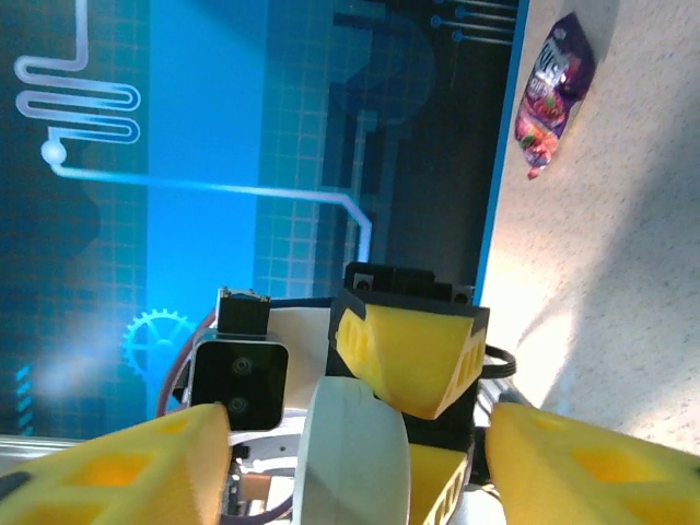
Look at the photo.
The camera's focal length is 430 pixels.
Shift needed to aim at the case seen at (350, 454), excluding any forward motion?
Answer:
The end effector points straight at the case seen at (350, 454) after shifting 0.2 cm left and 0.8 cm down.
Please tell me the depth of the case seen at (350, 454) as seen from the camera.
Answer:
The camera depth at the case seen at (350, 454) is 9.6 cm.
